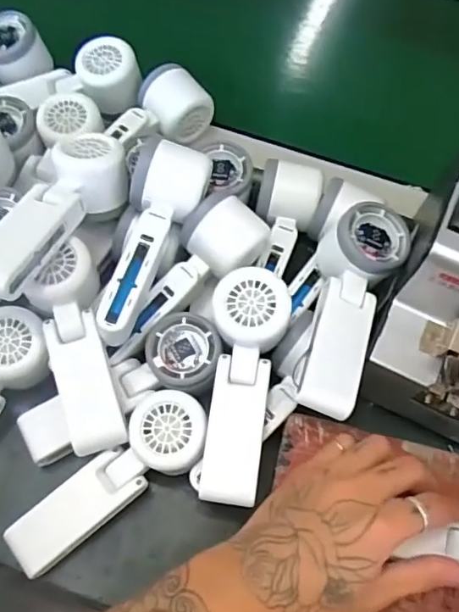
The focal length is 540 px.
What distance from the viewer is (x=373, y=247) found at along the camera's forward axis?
0.420 m

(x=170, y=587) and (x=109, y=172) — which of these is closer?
(x=170, y=587)

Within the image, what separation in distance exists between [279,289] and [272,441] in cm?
11.3

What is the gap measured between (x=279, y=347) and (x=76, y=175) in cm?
20.7

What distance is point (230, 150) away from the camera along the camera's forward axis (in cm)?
50.0

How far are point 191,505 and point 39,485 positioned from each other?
0.390 feet

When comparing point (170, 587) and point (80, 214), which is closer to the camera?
point (170, 587)

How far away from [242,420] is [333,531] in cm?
10.1

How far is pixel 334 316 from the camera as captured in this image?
40.5 centimetres

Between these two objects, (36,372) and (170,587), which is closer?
(170,587)

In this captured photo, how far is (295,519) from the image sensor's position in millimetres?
324

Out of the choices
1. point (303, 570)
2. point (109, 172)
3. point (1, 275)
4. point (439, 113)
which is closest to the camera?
point (303, 570)

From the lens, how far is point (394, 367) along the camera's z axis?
1.295 ft

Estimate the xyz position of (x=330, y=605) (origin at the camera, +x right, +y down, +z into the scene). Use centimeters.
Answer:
(5.8, 17.3, 30.9)

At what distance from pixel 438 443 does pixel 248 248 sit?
0.740ft

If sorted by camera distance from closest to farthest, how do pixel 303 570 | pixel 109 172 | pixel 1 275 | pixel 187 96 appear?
pixel 303 570 → pixel 1 275 → pixel 109 172 → pixel 187 96

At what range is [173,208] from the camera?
0.427 meters

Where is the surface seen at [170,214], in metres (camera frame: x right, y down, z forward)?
(-0.046, -0.070, 0.425)

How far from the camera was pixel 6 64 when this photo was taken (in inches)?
21.48

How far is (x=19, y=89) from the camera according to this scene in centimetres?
54.9

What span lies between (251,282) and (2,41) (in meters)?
0.374

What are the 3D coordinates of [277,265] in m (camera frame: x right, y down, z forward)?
(0.041, -0.034, 0.466)

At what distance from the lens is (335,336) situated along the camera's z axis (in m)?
0.397
